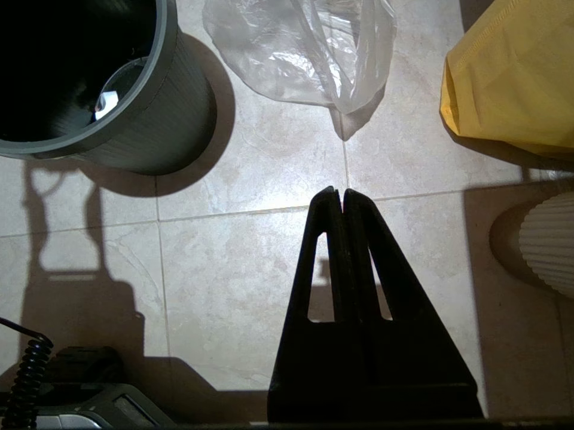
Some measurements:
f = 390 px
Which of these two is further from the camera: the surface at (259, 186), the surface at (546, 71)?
Probably the surface at (259, 186).
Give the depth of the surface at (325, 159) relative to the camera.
61.2 cm.
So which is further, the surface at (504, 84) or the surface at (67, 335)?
It's the surface at (67, 335).
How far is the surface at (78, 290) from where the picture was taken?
Its depth is about 63.7 cm.
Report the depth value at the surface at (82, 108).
It's about 61.1 cm away.
